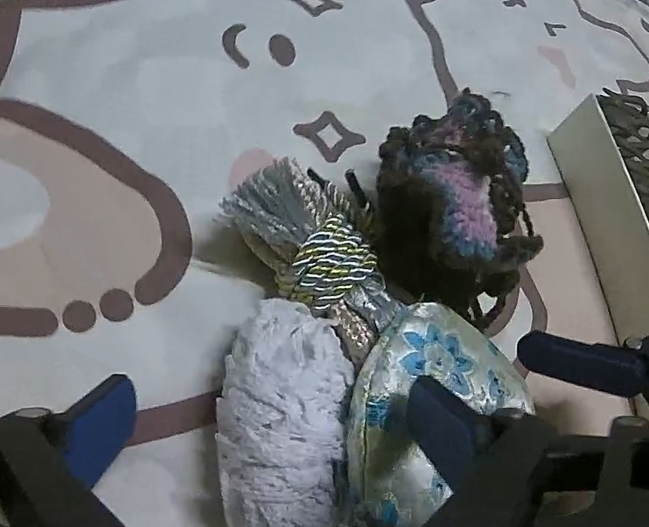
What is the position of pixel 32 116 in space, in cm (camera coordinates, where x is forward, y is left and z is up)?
(20.5, 12.0, 6.1)

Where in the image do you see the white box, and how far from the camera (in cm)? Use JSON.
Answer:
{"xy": [621, 218], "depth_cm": 30.0}

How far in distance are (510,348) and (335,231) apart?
4.44 inches

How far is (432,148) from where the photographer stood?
0.21m

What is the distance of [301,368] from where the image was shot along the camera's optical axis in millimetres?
166

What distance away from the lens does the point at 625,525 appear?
6.2 cm

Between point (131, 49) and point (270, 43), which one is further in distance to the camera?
point (270, 43)

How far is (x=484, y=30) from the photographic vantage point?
0.38 meters

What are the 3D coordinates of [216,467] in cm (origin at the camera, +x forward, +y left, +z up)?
(18.0, 3.6, -7.0)

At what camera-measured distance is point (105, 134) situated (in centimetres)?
21.6

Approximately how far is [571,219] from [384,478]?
0.24 meters

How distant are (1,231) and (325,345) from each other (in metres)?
0.12

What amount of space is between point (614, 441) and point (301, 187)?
0.452 feet

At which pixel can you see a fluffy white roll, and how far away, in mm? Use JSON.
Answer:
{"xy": [279, 428], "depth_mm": 158}

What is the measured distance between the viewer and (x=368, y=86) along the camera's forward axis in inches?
11.53

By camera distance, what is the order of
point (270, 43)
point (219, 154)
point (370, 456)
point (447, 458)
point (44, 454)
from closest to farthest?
1. point (44, 454)
2. point (447, 458)
3. point (370, 456)
4. point (219, 154)
5. point (270, 43)

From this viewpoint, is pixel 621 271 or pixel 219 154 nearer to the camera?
pixel 219 154

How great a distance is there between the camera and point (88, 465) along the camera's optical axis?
10.8 cm

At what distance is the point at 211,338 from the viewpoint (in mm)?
199
